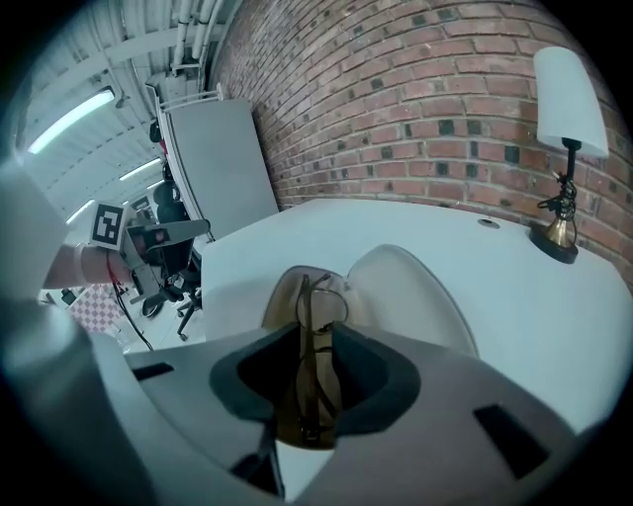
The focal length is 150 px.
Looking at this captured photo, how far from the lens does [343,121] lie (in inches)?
17.52

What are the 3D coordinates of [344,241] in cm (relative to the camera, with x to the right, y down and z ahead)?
(5.9, -2.0, 30.5)

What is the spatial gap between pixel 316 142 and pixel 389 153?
34.2 cm

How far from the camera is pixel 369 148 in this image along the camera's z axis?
0.443m

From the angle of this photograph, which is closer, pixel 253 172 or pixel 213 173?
pixel 213 173

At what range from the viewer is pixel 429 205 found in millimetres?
389

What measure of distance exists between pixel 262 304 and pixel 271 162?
1035 millimetres

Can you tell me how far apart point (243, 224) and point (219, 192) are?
0.823ft

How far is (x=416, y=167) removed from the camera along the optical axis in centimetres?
36.5

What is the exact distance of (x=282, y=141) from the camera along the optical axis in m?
0.742

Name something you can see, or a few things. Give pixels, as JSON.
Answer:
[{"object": "open glasses case", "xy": [410, 297]}]

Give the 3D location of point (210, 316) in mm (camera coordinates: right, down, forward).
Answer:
(-160, 100, 188)

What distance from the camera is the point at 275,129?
0.727 metres

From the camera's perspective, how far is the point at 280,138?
0.738 metres

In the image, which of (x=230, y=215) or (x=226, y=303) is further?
(x=230, y=215)

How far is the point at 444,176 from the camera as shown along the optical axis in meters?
0.317

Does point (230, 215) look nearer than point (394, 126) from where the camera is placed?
No

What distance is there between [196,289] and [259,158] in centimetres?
114.2
